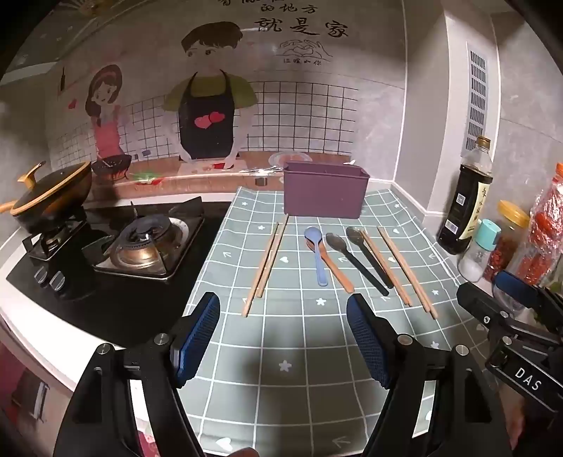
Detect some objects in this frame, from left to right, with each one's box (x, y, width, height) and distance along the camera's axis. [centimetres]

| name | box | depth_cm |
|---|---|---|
| wooden chopstick | [256, 214, 33, 84] | 31.7 |
| purple plastic bin | [284, 161, 85, 58] | 44.6 |
| blue spoon | [304, 227, 24, 60] | 40.9 |
| brown wooden spoon | [306, 239, 48, 55] | 30.1 |
| black spoon | [325, 233, 64, 63] | 40.1 |
| black spoon | [346, 226, 47, 63] | 42.2 |
| wooden chopstick | [360, 230, 52, 76] | 28.6 |
| wooden chopstick | [378, 227, 60, 93] | 26.1 |

